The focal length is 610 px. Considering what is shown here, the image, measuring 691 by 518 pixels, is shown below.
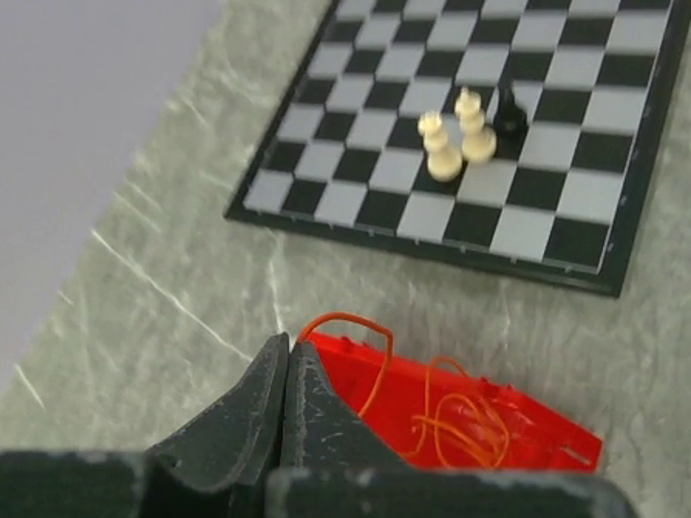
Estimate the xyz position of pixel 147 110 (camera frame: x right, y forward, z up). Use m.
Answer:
(-0.210, 0.638, 0.157)

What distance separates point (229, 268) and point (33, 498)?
49.7 centimetres

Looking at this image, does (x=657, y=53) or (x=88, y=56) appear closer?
(x=657, y=53)

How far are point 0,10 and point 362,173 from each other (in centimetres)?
32.7

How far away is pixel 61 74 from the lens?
54.5 centimetres

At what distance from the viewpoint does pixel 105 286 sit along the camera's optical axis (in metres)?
0.56

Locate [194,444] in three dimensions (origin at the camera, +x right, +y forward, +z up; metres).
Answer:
(-0.021, 0.082, -0.026)

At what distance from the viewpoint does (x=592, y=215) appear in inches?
16.06

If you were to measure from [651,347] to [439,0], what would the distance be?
346 mm

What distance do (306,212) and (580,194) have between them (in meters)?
0.20

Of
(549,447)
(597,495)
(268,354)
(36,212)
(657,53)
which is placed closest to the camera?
(597,495)

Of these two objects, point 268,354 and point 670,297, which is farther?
point 670,297

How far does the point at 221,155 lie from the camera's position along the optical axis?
0.59 metres

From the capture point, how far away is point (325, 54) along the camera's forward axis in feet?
1.87

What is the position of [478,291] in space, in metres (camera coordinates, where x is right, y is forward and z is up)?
(0.094, 0.433, -0.023)

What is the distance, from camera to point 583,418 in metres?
0.37

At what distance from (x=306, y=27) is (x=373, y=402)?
0.40 metres

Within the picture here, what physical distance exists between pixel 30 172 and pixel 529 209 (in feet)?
1.42

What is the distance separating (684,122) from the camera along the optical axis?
437 mm

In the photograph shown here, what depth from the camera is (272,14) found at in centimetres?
65.6

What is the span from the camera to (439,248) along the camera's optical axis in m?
0.44

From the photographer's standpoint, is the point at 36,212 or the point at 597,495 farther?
the point at 36,212

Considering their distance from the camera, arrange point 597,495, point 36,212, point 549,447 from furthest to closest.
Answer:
point 36,212
point 549,447
point 597,495
